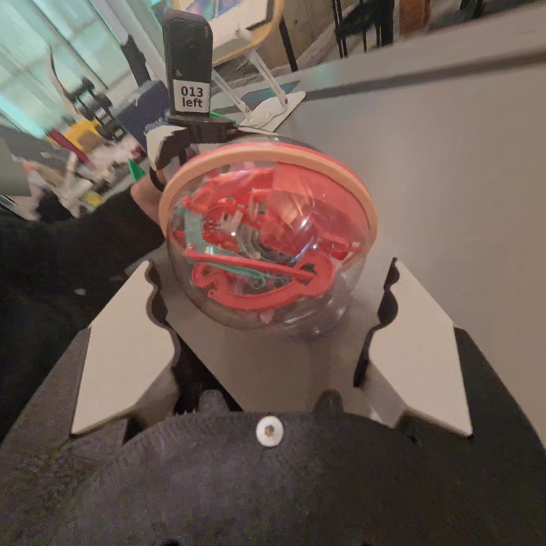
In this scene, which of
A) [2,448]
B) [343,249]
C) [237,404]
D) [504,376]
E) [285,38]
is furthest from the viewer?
[285,38]

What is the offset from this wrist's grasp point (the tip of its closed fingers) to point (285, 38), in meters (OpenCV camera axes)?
(0.093, -1.673, 1.499)

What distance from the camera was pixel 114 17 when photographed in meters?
3.862

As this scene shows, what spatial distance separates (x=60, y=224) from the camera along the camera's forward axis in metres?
0.363

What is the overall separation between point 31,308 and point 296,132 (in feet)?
1.762

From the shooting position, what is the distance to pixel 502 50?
1.170ft

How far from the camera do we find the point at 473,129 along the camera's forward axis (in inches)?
11.74

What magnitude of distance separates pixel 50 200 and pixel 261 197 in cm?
259.2

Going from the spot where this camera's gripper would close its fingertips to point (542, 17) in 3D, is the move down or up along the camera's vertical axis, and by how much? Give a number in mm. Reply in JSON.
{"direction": "up", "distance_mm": 383}

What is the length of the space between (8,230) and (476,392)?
1.581 feet

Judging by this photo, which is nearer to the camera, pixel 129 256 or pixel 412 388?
pixel 412 388

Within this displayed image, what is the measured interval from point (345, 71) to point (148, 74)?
1.336 meters

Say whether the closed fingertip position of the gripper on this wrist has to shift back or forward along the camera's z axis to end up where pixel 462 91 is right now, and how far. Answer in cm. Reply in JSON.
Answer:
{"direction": "forward", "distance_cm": 19.3}

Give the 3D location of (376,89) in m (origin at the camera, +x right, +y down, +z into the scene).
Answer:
(0.203, -0.362, 0.452)

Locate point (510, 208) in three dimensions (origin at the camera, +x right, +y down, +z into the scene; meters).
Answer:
(0.235, -0.064, 0.227)

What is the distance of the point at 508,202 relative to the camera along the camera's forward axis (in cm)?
23.0

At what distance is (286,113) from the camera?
1.837 ft

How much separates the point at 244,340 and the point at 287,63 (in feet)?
13.027

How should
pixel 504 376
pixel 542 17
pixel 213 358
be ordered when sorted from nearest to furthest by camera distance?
pixel 504 376 → pixel 213 358 → pixel 542 17

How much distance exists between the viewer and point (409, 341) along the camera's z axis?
0.246 ft

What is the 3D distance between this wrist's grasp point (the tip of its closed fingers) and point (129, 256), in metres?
0.330

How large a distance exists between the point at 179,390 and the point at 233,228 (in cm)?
9.1

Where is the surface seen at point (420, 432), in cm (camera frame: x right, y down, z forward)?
(3.4, 3.7, 5.3)

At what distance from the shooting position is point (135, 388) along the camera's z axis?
0.061 meters

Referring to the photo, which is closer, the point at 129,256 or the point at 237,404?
the point at 237,404

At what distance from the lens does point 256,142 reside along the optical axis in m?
0.124

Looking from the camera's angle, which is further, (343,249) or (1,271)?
(1,271)
